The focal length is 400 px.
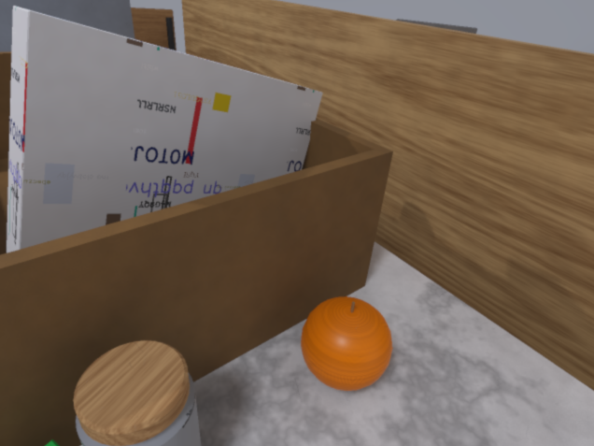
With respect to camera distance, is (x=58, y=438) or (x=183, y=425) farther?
(x=58, y=438)

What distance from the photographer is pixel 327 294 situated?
42.5 cm

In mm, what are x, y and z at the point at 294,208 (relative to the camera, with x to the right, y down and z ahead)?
(-2, -12, 328)

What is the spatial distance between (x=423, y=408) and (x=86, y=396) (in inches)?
10.42

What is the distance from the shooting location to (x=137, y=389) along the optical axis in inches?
8.62

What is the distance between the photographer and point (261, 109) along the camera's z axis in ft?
1.286

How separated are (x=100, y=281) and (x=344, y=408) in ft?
0.725

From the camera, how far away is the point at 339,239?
391 millimetres

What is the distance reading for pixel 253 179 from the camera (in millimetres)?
423

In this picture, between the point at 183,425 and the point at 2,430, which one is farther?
the point at 2,430

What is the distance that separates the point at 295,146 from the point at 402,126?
302mm

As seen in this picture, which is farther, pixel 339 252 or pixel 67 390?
pixel 339 252

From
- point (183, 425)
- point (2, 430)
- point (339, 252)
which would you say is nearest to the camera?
point (183, 425)

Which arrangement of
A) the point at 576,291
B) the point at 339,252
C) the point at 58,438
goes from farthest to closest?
the point at 576,291
the point at 339,252
the point at 58,438

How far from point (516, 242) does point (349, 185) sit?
0.341 metres

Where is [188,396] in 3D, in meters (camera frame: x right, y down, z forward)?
(-0.064, 0.103, 0.235)

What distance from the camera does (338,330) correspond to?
318 mm

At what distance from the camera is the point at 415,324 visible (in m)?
0.423

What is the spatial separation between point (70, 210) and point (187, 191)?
0.099 m

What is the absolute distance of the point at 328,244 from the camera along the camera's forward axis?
383 millimetres

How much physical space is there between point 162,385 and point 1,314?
0.095 m

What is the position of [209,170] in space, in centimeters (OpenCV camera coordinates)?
(-8.4, -5.0, 38.2)

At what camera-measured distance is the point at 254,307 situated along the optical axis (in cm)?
35.4
